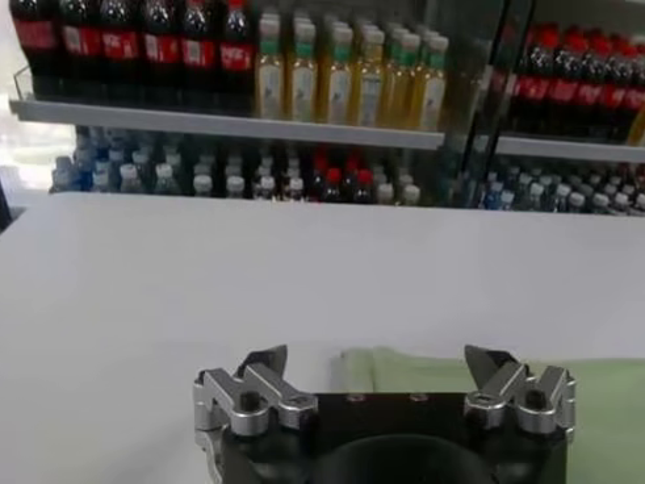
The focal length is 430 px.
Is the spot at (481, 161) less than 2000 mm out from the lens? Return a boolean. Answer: True
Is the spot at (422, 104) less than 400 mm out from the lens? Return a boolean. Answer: False
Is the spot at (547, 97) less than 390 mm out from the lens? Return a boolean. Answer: False
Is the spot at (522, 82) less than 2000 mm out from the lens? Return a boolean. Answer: True
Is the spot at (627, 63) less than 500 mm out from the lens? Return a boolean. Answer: False
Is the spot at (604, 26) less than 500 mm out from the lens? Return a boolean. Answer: False
